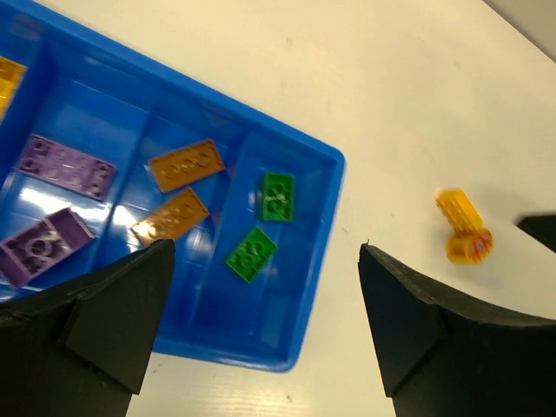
If the camera were centred on the yellow lego located at (453, 201) and should pan to centre the small purple lego located at (49, 161), which pan direction would be an error, left or right? right
For the quickest grab of the blue tray located at (89, 95), should the gripper parked at the left or right edge of the picture be used? left
If the small purple lego located at (49, 161) were picked up and set down right beside the yellow lego located at (453, 201), would it have moved mostly toward the camera or away from the camera? away from the camera
Which way would a fan aimed from the yellow lego located at (453, 201) at the small purple lego located at (49, 161) push the air, right or left as seen by the camera? left
